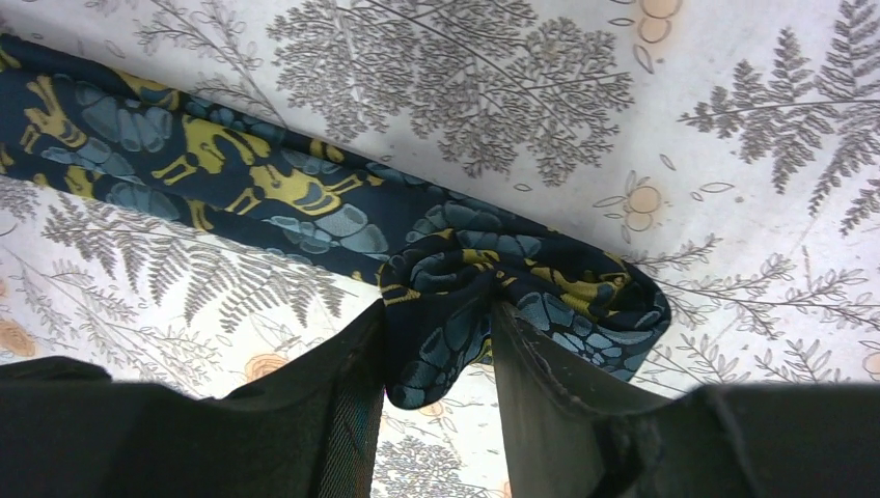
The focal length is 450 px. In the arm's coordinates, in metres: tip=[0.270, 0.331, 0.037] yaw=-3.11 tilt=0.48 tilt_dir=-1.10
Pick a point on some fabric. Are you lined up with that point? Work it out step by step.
Fabric: at (102, 135)
Spot straight below the gripper: (441, 309)
Error right in the picture ≈ -0.136 m
Error up in the picture ≈ 0.049 m
Picture right, in the arm's axes = (cos(yaw), sin(yaw)) = (cos(-3.11), sin(-3.11)) = (-1.000, -0.032)
Picture up, in the arm's axes = (-sin(yaw), cos(yaw)) = (0.032, -1.000)
Move = error right × picture right + error up × picture up = -0.136 × (-1.000, -0.032) + 0.049 × (0.032, -1.000) = (0.138, -0.045) m
Goal = tip + move = (0.270, 0.331) + (0.138, -0.045) = (0.408, 0.286) m
Distance to move = √(0.138² + (-0.045)²) = 0.145 m
Lined up (within 0.02 m)? 0.145 ≥ 0.02, so no
